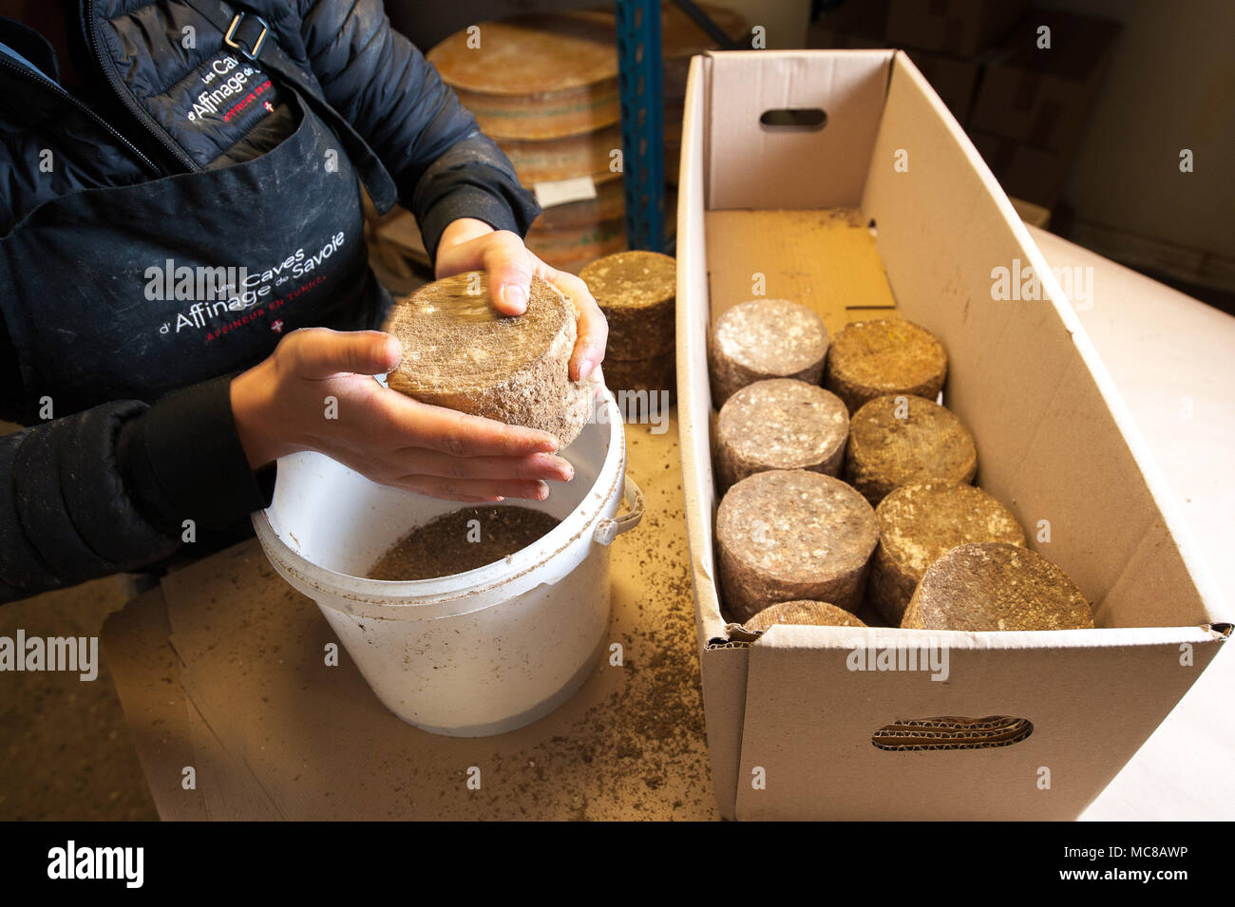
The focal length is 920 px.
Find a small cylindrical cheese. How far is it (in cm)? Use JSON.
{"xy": [492, 355], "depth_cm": 59.2}
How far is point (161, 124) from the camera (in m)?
0.658
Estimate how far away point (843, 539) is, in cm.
69.8
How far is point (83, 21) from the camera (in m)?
0.620
